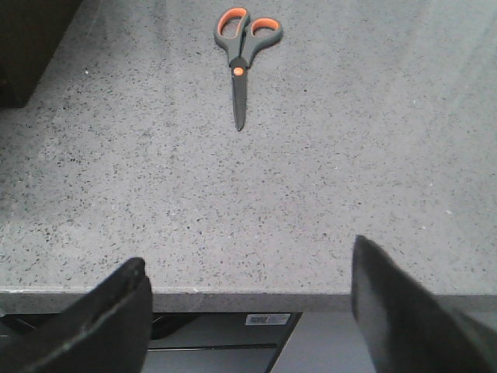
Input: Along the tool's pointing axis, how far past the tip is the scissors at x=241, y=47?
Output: 13.9 in
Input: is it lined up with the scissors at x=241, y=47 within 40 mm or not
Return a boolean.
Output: false
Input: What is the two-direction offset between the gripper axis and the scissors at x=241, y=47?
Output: left by 0.4 in, up by 2.2 in
